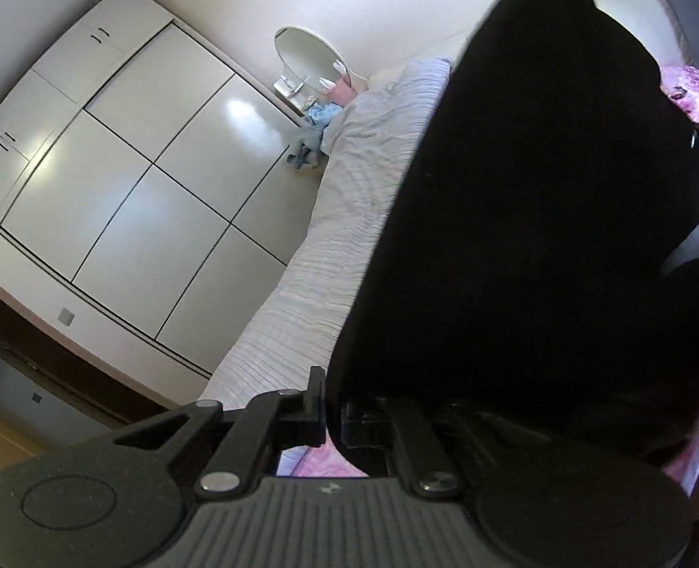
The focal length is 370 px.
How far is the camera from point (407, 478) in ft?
0.212

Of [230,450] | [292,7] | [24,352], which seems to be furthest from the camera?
[24,352]

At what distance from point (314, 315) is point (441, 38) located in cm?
127.9

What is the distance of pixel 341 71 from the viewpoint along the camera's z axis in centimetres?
189.0

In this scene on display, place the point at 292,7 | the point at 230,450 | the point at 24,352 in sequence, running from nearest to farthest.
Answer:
the point at 230,450 < the point at 292,7 < the point at 24,352

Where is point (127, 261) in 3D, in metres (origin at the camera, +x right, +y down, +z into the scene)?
(-1.362, -0.145, 2.013)

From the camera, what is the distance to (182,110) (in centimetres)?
206.1

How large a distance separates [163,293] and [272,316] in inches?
50.61

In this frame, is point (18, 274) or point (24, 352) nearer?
point (18, 274)

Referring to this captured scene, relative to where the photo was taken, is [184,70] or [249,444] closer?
[249,444]

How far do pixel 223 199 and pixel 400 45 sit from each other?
1.443 metres

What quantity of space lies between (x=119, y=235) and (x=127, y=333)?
24.08 inches

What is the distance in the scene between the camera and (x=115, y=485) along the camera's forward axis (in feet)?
0.168

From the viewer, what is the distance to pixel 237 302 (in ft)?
7.845

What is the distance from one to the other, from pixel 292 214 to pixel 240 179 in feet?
1.424

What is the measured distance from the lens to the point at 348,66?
183.7 cm

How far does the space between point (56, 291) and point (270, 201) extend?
1532 mm

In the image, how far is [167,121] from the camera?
2.025 m

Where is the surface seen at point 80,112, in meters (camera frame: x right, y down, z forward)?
(-1.670, -1.091, 1.711)

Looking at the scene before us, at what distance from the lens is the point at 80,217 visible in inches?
71.43

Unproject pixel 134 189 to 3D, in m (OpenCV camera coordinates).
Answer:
(-1.316, -0.592, 1.981)

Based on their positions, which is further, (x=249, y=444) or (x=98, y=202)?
(x=98, y=202)

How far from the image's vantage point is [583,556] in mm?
37
